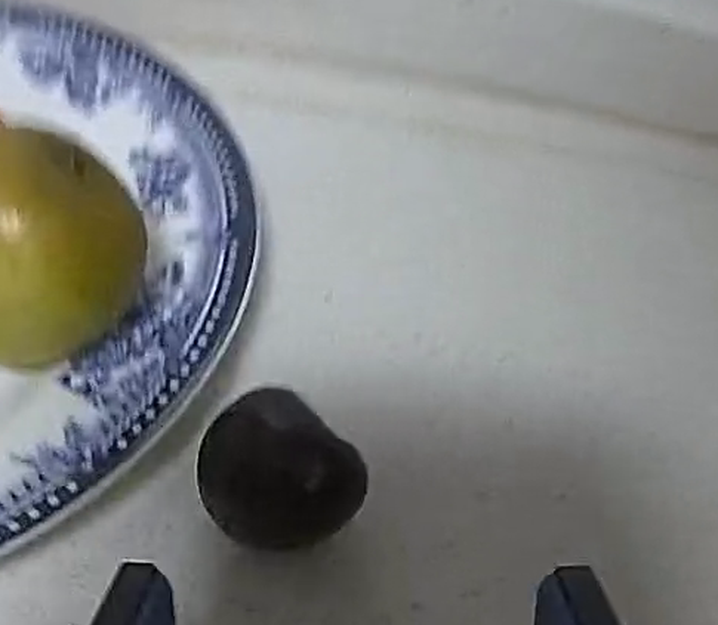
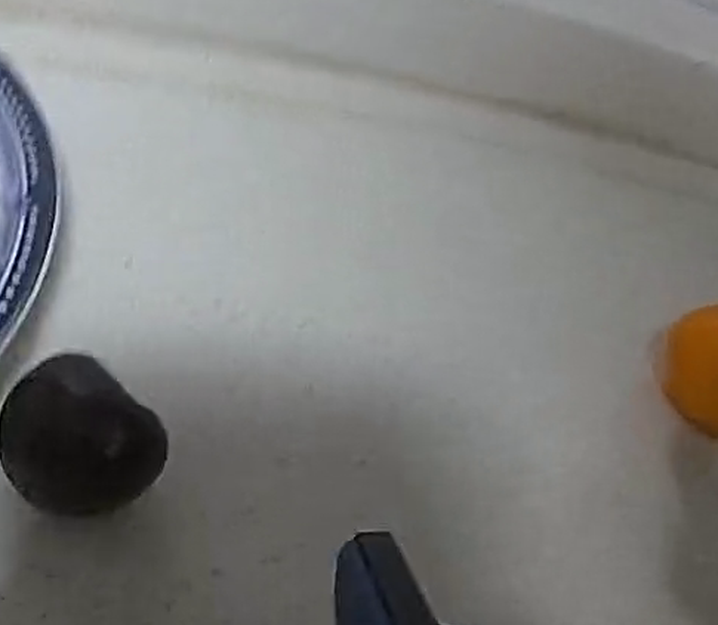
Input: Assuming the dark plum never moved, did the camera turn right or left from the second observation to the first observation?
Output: left
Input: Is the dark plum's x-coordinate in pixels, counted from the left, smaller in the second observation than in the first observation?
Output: yes
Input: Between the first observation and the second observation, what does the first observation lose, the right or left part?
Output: right
